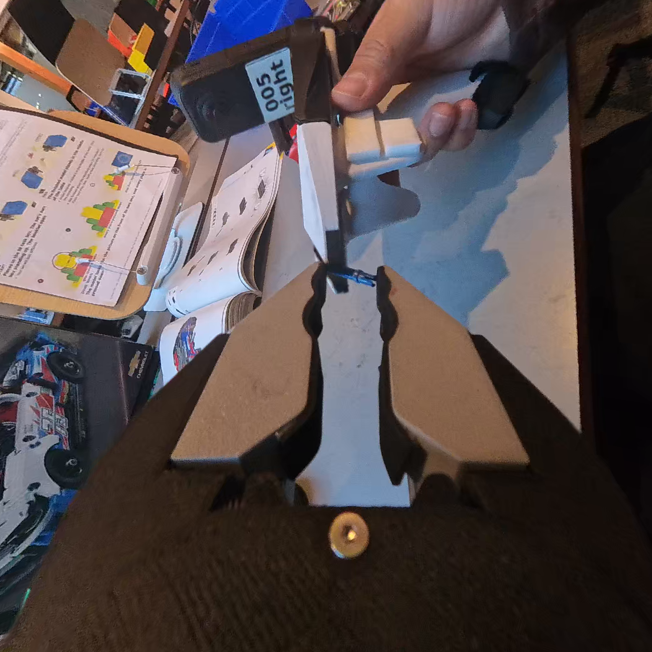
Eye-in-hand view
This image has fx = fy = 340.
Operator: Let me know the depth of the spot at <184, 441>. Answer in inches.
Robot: 2.8 in, roughly.
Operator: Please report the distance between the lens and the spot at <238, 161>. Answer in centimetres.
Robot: I'd say 59.6 cm.
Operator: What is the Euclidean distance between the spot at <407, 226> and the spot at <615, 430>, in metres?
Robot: My estimate is 0.208 m.
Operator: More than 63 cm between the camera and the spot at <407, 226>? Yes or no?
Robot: No.
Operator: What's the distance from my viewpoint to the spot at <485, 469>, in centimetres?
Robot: About 6.3 cm.
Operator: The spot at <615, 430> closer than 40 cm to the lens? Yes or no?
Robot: Yes.
